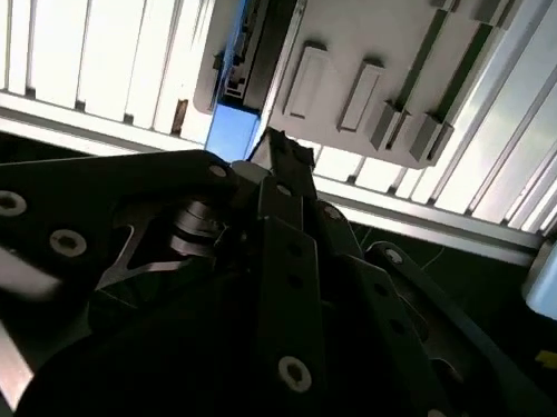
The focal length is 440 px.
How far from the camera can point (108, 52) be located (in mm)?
323

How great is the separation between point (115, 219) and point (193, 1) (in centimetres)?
27.1

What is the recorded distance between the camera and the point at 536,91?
366mm

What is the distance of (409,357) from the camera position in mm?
80

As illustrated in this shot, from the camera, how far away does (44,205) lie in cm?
7.4

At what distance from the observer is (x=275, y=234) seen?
9.6 cm

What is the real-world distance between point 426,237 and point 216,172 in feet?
1.18

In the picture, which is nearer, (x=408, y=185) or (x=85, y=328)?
(x=85, y=328)

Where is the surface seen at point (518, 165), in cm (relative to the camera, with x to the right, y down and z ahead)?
(21.1, -3.9, 40.0)

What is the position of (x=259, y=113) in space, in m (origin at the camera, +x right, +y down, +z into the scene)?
(-0.009, -0.043, 0.197)

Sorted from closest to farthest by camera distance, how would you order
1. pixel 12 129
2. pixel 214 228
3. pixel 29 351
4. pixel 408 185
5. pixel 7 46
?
pixel 29 351
pixel 214 228
pixel 7 46
pixel 12 129
pixel 408 185

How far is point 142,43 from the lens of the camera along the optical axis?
0.32 metres

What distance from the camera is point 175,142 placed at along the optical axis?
36.5cm

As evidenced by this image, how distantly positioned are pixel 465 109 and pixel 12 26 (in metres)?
0.36

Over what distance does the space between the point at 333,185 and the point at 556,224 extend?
0.22m

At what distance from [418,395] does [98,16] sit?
1.084 ft

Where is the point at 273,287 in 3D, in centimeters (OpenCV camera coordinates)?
(-0.1, 1.4, 8.1)

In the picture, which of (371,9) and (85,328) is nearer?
(85,328)

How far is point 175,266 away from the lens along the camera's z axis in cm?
10.9

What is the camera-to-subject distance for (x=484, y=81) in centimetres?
35.9

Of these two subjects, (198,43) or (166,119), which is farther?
(166,119)

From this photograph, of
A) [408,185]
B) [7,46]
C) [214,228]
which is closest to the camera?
[214,228]

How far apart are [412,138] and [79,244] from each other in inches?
13.08
